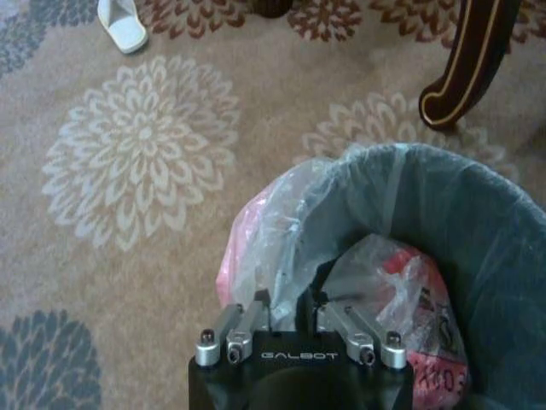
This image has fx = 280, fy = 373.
<question>What's the distance from my viewpoint to point [164, 69]? Round it.</question>
<answer>I'd estimate 82 cm.</answer>
<question>For this image, determine the depth of point [153, 345]. Round it.</question>
<answer>Maybe 51 cm.</answer>
<question>Point [351, 26] — depth? Round it.</question>
<answer>Depth: 81 cm.</answer>
<question>is the camera less than 100 cm away from point [102, 262]</question>
<answer>Yes.</answer>
<question>Is point [426, 70] nearer than 100 cm to the camera or not?</question>
<answer>Yes.</answer>
<question>How far does point [525, 39] lie from the point of view of this shot? Round it.</question>
<answer>It's 74 cm away.</answer>
<question>Camera distance of point [168, 263]? Round it.</question>
<answer>It's about 57 cm away.</answer>
